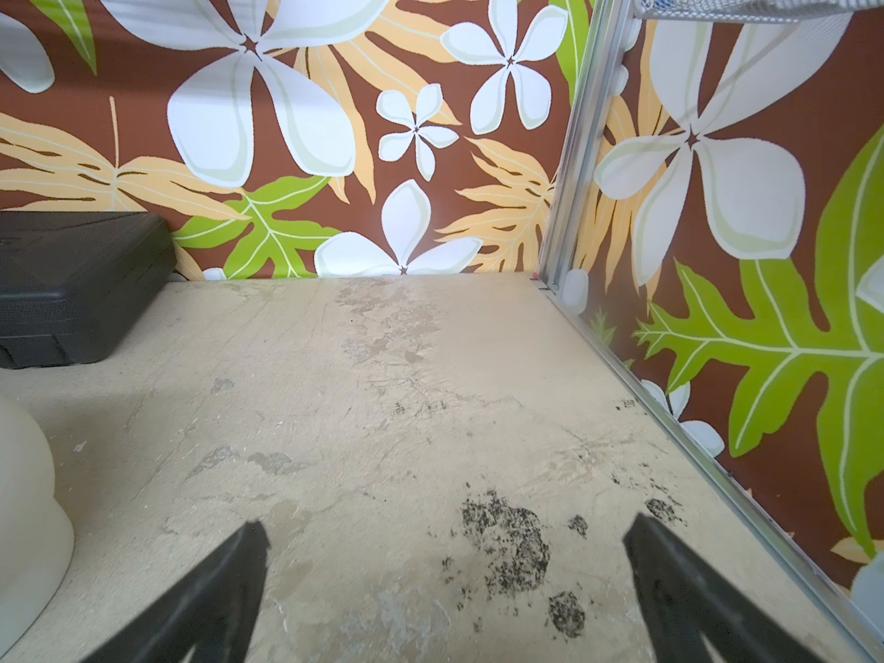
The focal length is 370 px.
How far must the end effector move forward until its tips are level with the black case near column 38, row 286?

7.2 inches

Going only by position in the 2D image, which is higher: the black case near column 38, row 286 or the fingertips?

the black case near column 38, row 286

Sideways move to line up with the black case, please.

11.5 inches to the left

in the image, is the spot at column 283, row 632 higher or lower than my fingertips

lower

